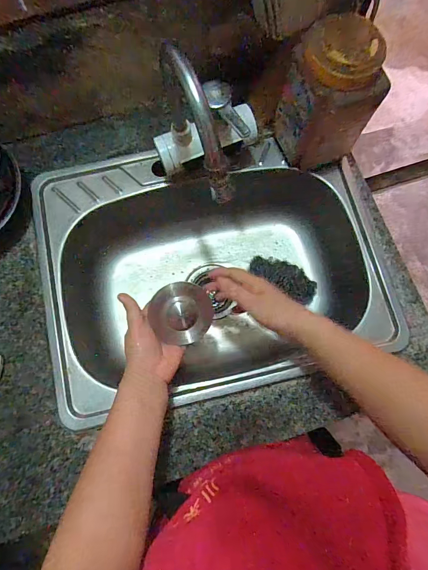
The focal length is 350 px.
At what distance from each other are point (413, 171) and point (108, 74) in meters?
1.597

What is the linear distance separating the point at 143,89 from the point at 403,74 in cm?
234.9

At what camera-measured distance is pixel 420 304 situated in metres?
0.549

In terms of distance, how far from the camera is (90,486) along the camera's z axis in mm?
346

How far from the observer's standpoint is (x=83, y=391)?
0.514 metres

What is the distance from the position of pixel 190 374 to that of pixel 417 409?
1.282 ft

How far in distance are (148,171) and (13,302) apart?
12.08 inches

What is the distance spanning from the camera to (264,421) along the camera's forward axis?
50.9cm

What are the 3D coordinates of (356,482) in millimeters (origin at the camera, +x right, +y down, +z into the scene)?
(108, 150, 264)

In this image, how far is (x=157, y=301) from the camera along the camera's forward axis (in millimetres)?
450

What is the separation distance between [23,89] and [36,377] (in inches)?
17.70

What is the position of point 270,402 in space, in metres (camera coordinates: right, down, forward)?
(0.083, 0.174, 0.514)

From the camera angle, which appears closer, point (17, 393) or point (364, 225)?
point (17, 393)

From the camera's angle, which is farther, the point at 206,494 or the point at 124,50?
the point at 124,50

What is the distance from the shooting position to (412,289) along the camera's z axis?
557 millimetres

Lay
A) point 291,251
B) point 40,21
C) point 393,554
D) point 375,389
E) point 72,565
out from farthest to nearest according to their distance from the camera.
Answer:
point 291,251 → point 40,21 → point 375,389 → point 72,565 → point 393,554

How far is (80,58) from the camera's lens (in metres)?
0.541

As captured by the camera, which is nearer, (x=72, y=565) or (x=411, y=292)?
(x=72, y=565)

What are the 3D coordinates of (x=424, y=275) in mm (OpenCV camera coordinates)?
(863, -39, 1422)

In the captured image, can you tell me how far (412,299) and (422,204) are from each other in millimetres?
1270

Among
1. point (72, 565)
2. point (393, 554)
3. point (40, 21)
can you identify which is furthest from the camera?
point (40, 21)

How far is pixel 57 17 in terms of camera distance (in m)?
0.503

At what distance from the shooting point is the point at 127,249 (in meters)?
0.688
